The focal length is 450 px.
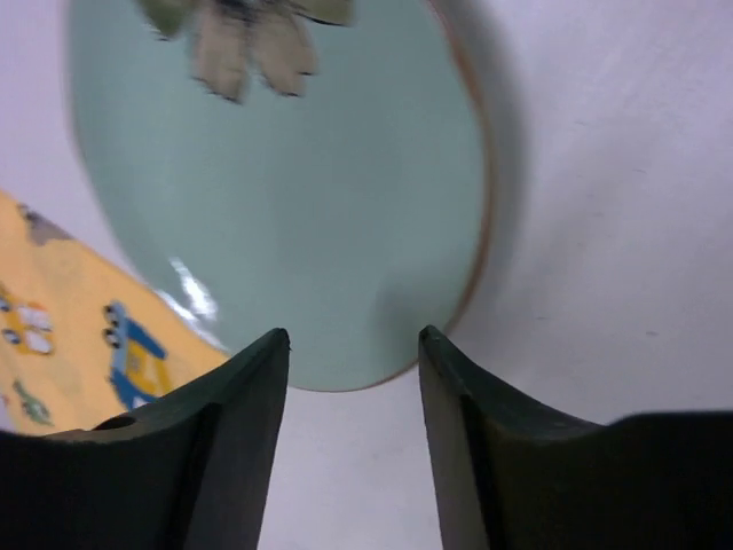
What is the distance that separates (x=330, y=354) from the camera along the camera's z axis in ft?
0.753

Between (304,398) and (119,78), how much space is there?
0.186 m

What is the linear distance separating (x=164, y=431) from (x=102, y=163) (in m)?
0.225

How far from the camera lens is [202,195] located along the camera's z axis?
8.63 inches

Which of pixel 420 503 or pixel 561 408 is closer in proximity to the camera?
pixel 561 408

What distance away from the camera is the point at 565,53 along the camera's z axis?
12.8 centimetres

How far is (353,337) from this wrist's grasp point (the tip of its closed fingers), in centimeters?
6.8

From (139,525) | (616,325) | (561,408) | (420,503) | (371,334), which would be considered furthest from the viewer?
(420,503)

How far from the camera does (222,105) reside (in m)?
0.190

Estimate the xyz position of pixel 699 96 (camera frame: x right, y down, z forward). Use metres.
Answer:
(0.088, -0.048, 0.119)

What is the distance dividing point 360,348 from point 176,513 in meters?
0.156

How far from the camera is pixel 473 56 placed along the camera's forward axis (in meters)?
0.140

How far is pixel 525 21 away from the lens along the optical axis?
12.9cm

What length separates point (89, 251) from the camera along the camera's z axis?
287 mm

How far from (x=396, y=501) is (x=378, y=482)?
15mm

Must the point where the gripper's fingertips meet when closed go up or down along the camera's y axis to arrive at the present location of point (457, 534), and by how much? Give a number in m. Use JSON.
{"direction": "down", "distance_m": 0.029}

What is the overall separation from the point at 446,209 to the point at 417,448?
0.131 m

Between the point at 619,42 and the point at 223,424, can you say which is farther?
the point at 619,42

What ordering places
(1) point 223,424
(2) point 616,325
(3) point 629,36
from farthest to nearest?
(2) point 616,325 > (3) point 629,36 > (1) point 223,424

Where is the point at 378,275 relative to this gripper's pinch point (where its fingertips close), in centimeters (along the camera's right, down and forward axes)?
(0.9, -2.0, 4.4)

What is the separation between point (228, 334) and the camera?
0.855 ft

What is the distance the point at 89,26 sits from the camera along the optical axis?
20.3 centimetres

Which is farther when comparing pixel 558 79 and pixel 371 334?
pixel 371 334

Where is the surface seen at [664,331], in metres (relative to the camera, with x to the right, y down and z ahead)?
(0.099, 0.018, 0.150)

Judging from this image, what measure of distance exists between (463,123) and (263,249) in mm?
112

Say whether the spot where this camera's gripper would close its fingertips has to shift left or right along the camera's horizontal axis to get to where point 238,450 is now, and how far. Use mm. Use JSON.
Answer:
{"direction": "left", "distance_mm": 21}

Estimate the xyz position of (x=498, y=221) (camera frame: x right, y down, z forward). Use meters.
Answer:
(0.046, -0.020, 0.160)
